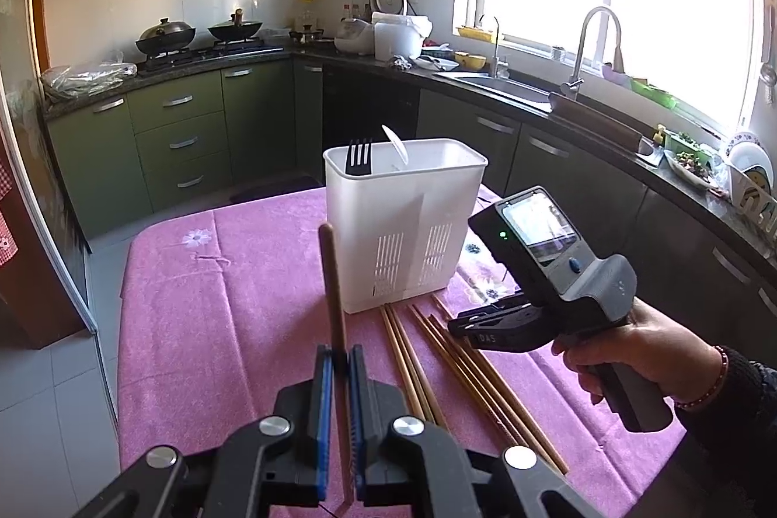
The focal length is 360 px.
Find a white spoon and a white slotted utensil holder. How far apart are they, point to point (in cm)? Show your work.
White spoon: at (396, 143), depth ≈ 30.6 cm
White slotted utensil holder: at (403, 225), depth ≈ 31.3 cm
Difference across the image ≈ 7.4 cm
Depth difference = 31.3 − 30.6 = 0.7 cm
Total distance = √(difference across the image² + depth difference²) = √(7.4² + 0.7²) = 7.4 cm
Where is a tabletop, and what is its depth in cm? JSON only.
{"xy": [202, 307], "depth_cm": 37.5}
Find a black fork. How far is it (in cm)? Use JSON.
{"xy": [359, 158], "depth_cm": 32.0}
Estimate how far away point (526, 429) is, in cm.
26.3
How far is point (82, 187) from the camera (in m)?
1.382
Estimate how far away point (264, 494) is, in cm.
6.7
